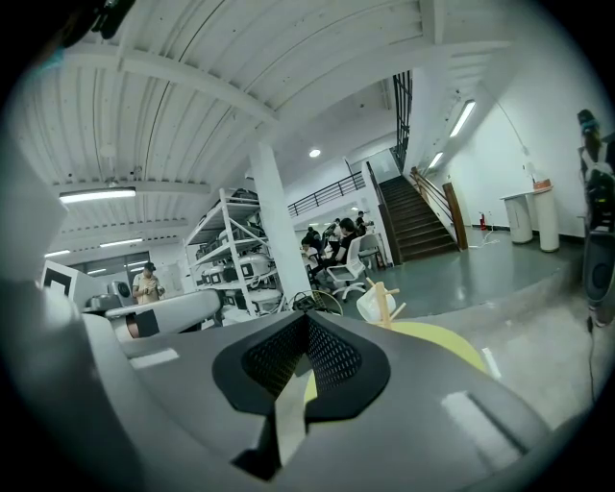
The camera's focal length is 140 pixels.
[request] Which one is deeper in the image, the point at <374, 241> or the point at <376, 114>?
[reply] My answer is the point at <376, 114>.
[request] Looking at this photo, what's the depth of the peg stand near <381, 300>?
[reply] It's roughly 0.36 metres from the lens.
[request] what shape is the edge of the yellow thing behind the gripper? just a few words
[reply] curved, like a circle's edge
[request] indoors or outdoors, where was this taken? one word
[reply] indoors
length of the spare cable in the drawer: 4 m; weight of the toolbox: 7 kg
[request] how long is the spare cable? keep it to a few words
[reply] 4 m
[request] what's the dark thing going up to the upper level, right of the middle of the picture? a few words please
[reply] a staircase with railings
